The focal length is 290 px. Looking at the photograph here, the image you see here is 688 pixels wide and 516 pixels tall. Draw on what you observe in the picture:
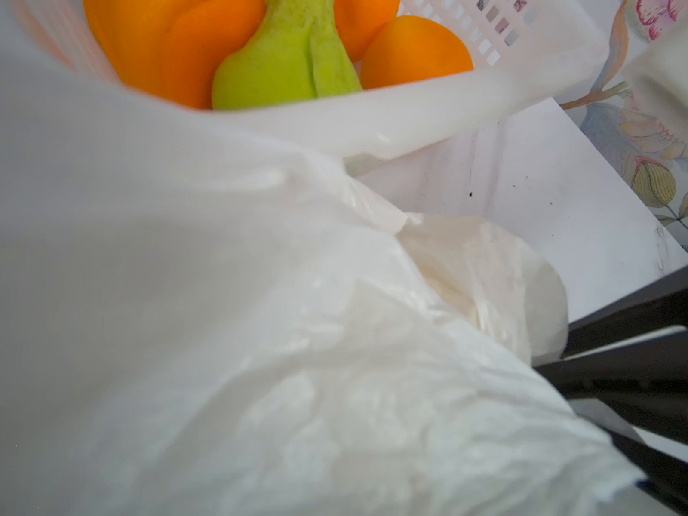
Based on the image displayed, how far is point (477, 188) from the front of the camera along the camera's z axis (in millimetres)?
238

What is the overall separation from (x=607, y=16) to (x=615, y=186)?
0.20 m

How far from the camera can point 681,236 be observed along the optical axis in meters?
0.38

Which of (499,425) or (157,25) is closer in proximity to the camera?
(499,425)

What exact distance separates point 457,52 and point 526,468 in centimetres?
20.6

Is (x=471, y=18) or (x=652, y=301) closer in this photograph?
(x=652, y=301)

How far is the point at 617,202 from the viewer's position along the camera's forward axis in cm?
31.5

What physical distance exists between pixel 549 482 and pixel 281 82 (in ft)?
0.47

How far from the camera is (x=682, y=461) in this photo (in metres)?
0.09

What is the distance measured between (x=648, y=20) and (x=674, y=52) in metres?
0.43

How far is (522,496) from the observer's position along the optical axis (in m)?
0.06

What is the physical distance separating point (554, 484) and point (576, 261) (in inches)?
9.84

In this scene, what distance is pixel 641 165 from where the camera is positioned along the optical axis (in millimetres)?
378

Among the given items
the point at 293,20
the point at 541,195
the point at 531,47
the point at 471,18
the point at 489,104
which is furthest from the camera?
the point at 541,195

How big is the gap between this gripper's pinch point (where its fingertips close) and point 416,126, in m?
0.09

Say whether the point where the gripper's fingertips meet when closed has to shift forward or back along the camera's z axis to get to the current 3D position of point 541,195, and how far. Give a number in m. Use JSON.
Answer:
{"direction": "forward", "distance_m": 0.172}

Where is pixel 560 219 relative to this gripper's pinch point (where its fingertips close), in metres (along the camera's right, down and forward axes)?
(0.202, -0.082, 0.168)

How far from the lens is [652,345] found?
8.1cm

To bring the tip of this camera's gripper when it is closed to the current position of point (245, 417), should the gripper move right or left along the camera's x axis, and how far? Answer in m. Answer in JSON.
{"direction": "left", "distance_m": 0.024}

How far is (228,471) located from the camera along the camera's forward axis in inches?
2.26

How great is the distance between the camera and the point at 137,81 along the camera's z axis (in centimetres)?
12.3

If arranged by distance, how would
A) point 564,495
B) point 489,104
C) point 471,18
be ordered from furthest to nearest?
point 471,18 → point 489,104 → point 564,495

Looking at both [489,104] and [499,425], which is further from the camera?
[489,104]

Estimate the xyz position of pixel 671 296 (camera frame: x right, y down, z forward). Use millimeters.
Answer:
(111, 12, 92)

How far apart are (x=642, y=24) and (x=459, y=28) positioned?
0.31m

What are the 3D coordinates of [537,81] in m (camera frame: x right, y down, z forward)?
(0.079, -0.067, 0.112)

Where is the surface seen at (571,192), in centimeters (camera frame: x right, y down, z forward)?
(23.9, -6.4, 28.8)
